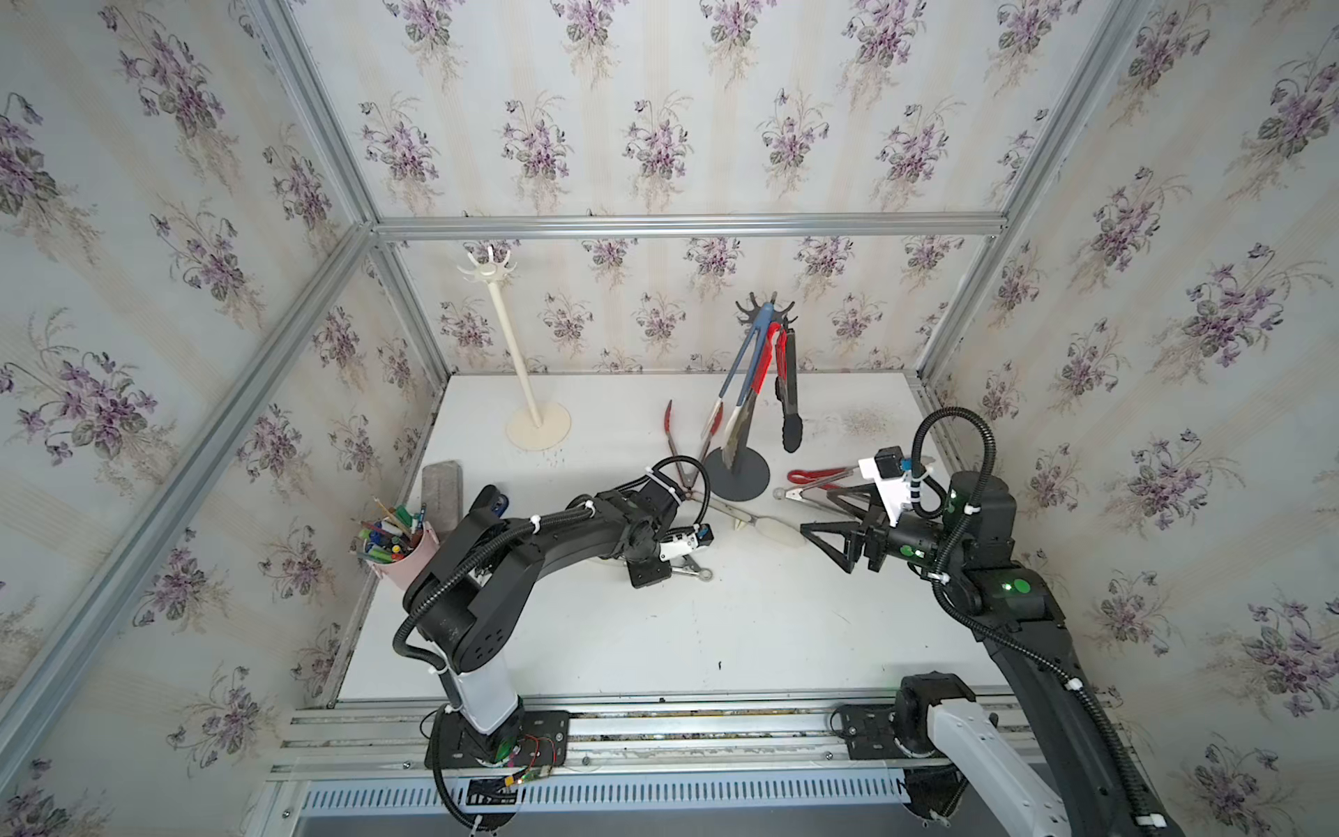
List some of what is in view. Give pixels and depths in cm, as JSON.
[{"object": "red handled steel tongs", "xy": [742, 416], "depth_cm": 84.2}, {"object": "cream utensil rack stand", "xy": [535, 427], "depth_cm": 112.0}, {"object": "black tipped steel tongs", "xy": [787, 388], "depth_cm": 80.4}, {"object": "grey whiteboard eraser", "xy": [442, 492], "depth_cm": 98.3}, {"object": "aluminium front rail", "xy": [787, 735], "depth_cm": 76.3}]
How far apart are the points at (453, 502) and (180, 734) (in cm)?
46.0
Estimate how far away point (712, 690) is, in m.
0.79
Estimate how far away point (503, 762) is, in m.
0.71
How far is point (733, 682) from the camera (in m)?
0.80
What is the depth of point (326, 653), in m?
0.84
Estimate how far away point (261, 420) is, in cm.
72.9
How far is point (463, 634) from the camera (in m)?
0.46
